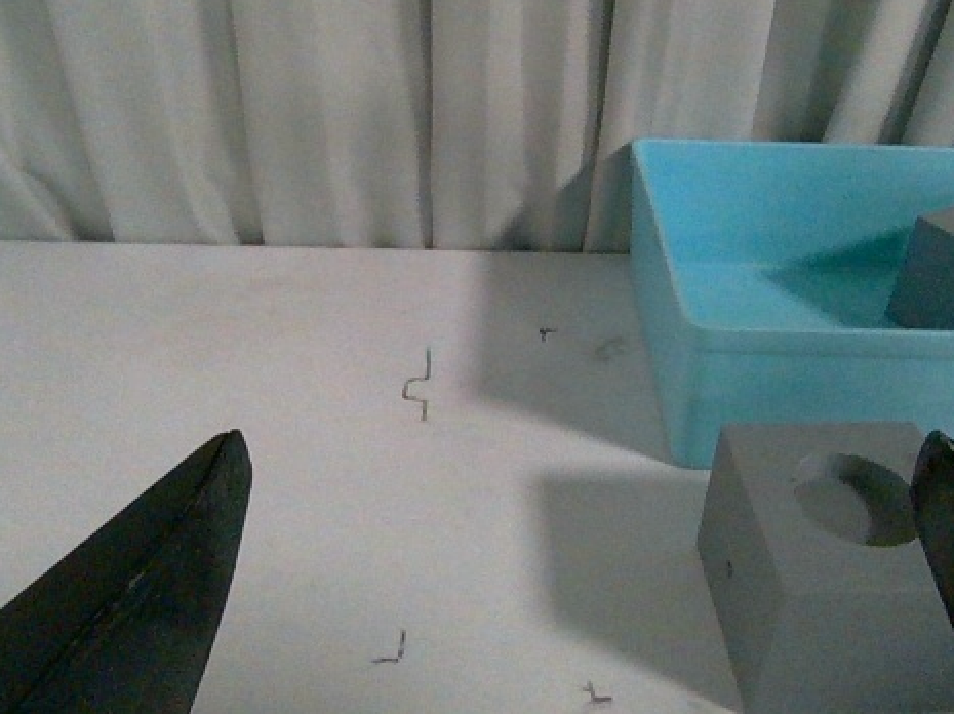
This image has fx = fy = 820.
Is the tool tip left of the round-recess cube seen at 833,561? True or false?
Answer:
True
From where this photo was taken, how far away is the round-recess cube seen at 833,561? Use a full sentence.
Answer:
Relative to the camera, the round-recess cube seen at 833,561 sits at a depth of 12.0 inches.
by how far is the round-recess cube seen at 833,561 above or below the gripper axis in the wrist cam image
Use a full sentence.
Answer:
Aligning the fingers with the round-recess cube seen at 833,561, as seen in the wrist camera, takes a vertical move of 7.0 inches down.
